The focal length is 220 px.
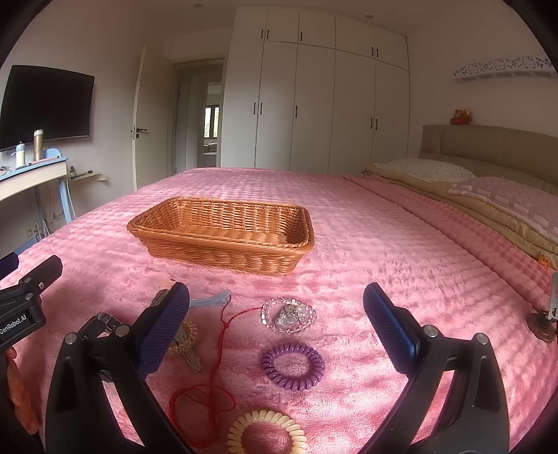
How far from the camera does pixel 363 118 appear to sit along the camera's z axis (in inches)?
77.25

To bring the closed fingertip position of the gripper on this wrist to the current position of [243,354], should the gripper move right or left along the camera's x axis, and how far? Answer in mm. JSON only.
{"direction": "left", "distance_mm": 34}

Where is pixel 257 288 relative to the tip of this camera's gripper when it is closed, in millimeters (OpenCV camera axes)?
(-28, 42, 142)

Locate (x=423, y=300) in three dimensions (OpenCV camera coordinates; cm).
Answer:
(21.1, 10.6, 24.9)

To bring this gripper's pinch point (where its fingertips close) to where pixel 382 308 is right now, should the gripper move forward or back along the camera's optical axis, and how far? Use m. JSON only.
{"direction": "back", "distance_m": 0.042}

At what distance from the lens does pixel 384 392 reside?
12.8 cm

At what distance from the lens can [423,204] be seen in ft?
2.551

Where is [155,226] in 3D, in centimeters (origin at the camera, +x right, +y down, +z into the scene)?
(-22.4, -0.2, 34.6)

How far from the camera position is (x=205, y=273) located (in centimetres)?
29.1

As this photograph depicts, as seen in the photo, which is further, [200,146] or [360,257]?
[200,146]

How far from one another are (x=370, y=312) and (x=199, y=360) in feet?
0.499

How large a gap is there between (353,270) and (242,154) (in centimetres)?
199.4

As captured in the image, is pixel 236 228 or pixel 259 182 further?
pixel 259 182

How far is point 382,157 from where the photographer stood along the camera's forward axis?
211.5 centimetres

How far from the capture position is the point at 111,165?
1557 mm

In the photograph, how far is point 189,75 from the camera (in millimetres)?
2889

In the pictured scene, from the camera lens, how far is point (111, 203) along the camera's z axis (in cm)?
57.7

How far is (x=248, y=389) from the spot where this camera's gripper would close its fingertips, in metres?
0.099

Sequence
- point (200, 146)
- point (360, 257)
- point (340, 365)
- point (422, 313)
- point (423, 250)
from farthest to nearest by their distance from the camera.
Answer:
point (200, 146)
point (423, 250)
point (360, 257)
point (422, 313)
point (340, 365)

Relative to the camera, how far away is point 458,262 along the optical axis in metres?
0.360

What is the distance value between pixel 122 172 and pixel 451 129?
3.027m

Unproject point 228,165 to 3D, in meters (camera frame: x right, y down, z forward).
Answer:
(-0.508, -0.633, 2.113)

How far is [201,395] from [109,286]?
204mm

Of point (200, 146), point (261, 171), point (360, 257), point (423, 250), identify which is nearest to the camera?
point (360, 257)

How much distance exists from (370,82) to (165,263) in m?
2.516

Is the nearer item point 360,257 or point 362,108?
point 360,257

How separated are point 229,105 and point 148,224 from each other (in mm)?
1995
